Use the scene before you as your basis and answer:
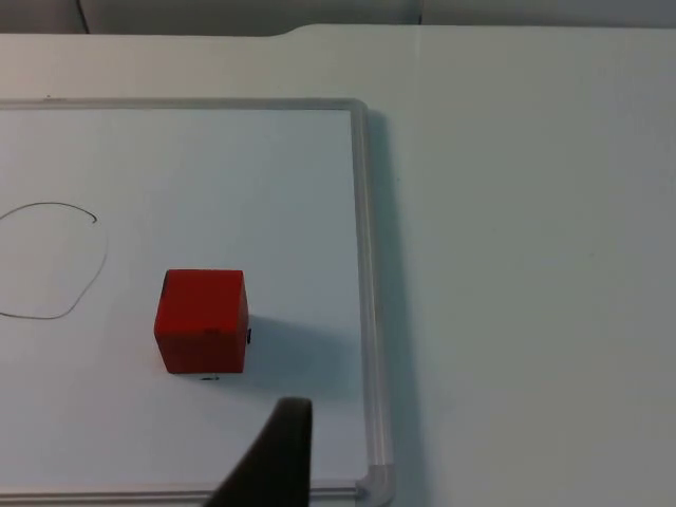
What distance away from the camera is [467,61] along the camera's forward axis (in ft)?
2.239

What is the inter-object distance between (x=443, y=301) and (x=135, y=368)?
0.220m

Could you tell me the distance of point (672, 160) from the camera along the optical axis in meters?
0.579

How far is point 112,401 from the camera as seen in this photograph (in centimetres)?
41.3

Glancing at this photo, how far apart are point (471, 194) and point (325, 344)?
0.200 meters

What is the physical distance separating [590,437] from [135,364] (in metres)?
0.296

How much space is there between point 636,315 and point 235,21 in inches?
22.10

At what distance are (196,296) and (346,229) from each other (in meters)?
0.155

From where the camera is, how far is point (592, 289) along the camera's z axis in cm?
48.2

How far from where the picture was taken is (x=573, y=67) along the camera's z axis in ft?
2.216

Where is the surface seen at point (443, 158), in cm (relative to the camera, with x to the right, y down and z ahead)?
(9.5, -10.2, 58.0)

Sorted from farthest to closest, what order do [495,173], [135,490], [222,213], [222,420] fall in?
[495,173]
[222,213]
[222,420]
[135,490]

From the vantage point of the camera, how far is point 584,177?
1.849ft

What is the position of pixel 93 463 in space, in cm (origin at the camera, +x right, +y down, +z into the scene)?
(-14.5, 11.4, 38.8)

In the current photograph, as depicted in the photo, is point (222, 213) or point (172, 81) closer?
point (222, 213)

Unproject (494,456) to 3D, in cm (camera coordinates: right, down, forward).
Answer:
(9.6, 11.3, 39.6)

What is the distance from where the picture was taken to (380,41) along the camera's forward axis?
2.326 feet

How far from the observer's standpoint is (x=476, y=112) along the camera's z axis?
62.5 centimetres

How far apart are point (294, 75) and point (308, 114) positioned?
7.7cm

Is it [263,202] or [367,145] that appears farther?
[367,145]

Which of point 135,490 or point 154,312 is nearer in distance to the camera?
point 135,490

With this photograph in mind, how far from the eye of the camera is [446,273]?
19.37 inches

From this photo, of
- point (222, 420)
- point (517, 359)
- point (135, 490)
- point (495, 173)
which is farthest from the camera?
point (495, 173)
